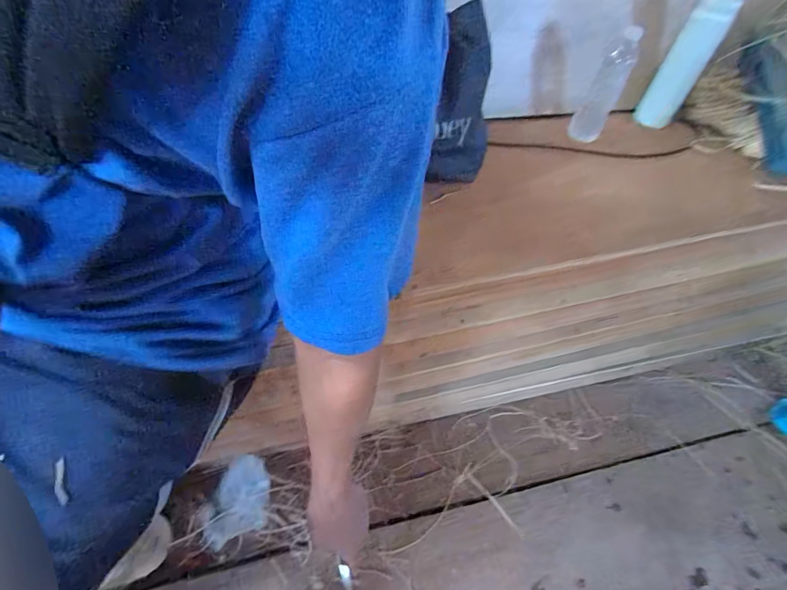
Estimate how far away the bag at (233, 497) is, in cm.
60.5
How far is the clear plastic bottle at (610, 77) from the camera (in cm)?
73.3
